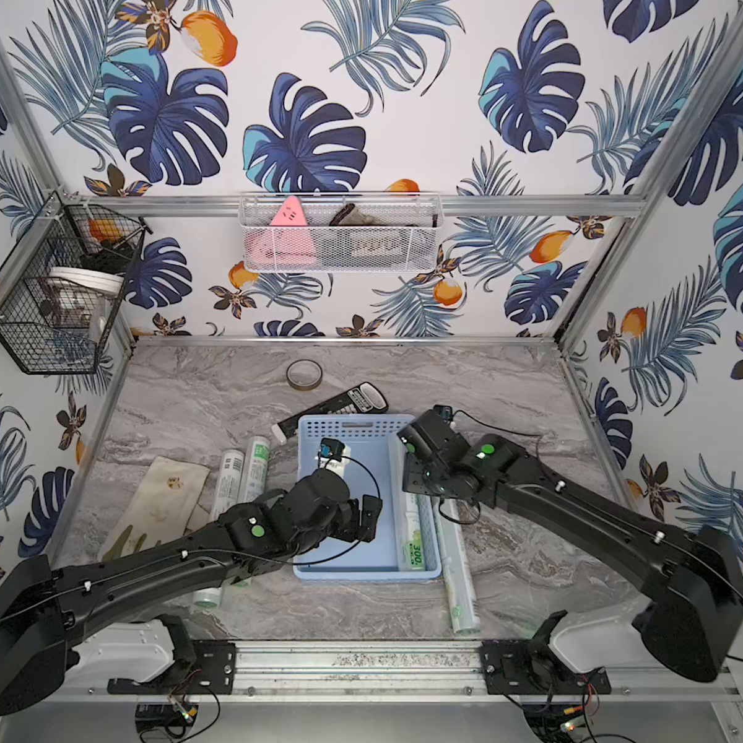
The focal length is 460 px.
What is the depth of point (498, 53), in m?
0.771
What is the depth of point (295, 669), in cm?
77.2
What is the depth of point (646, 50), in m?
0.766
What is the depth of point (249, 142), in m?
0.874
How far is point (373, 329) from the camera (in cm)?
126.2
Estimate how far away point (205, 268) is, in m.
1.117
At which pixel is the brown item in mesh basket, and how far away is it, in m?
(349, 215), 0.919 m
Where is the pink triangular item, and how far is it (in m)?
(288, 242), 0.886 m
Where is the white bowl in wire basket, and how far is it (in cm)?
(64, 283), 79.4 cm
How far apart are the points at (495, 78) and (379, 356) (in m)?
0.628
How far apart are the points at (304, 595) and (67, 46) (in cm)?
101.3
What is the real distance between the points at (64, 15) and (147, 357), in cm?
70.1
